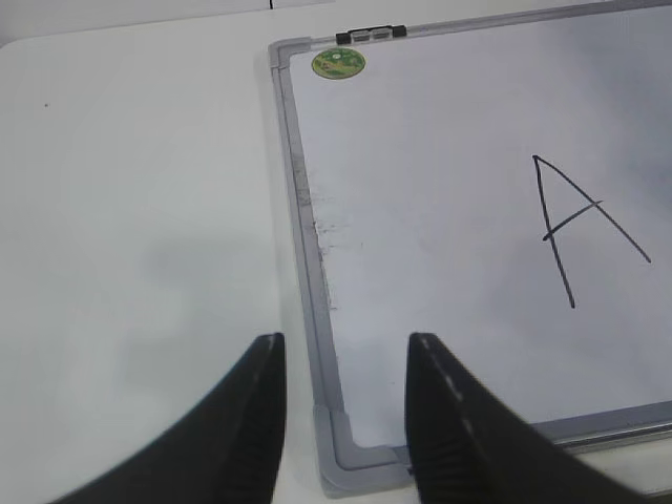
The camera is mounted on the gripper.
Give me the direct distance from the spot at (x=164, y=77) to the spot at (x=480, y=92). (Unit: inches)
12.9
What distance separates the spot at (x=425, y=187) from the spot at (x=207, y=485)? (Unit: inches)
15.2
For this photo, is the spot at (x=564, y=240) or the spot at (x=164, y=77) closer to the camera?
spot at (x=564, y=240)
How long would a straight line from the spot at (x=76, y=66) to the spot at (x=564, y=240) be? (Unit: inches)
20.8
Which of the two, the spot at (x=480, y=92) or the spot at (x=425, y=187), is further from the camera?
spot at (x=480, y=92)
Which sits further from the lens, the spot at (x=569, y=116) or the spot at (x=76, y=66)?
spot at (x=76, y=66)
